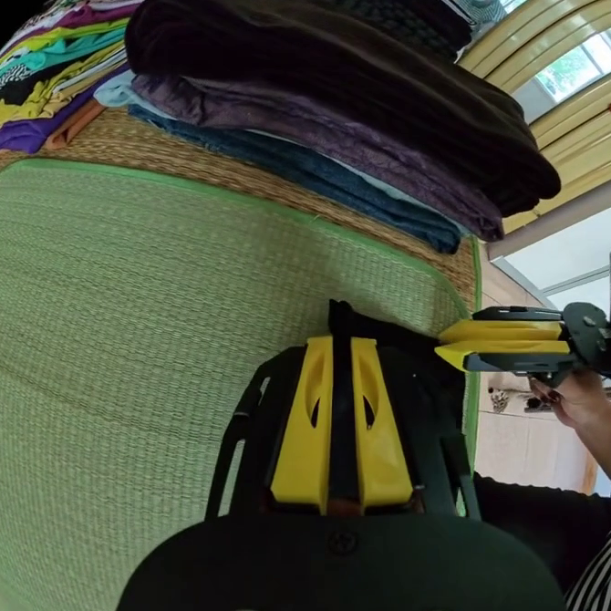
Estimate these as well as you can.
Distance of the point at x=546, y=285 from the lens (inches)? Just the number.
61.2
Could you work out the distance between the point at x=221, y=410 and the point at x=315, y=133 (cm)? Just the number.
28.5
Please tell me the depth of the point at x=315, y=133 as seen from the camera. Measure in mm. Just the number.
242
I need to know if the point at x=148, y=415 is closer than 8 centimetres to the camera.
No
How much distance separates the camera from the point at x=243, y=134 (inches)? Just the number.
10.2
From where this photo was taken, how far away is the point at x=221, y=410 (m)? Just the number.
0.208
